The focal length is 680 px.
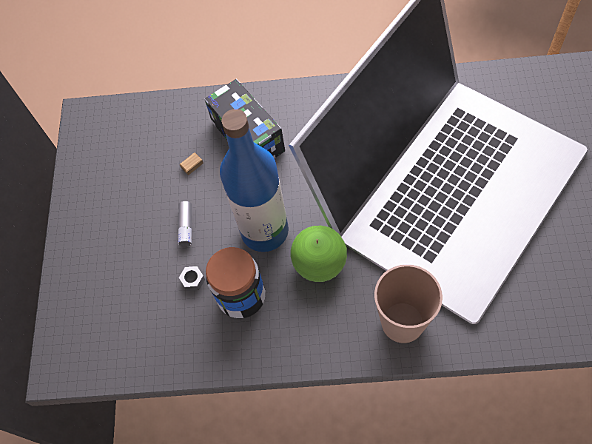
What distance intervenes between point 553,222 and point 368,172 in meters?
0.292

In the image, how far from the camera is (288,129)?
3.760ft

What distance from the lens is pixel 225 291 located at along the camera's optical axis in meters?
0.910

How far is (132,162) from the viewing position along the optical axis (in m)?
1.141

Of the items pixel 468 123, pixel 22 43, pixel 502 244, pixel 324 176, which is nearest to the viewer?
pixel 324 176

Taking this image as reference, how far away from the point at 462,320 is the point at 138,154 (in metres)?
0.593

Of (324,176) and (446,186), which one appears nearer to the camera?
(324,176)

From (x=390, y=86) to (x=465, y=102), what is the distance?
199mm

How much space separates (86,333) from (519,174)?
707mm

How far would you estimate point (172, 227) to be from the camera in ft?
3.544

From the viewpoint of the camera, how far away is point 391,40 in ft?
3.123

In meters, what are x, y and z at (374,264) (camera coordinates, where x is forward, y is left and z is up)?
(1.018, -0.118, -0.064)

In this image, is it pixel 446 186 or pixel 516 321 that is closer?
pixel 516 321

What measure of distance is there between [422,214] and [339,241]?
0.153 meters

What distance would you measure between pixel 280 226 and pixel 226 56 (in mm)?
1176

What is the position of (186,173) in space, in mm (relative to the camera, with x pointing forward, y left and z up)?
(1123, 182, 80)

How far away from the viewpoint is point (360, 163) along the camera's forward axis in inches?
39.54

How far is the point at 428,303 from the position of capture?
0.937 meters

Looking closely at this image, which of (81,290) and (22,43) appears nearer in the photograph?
(81,290)

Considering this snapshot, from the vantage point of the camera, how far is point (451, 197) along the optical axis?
1053mm

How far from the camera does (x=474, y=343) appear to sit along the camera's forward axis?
0.961 metres

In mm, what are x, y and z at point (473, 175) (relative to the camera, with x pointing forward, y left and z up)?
(1066, -280, 74)

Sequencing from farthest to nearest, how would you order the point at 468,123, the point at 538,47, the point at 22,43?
the point at 22,43 > the point at 538,47 > the point at 468,123
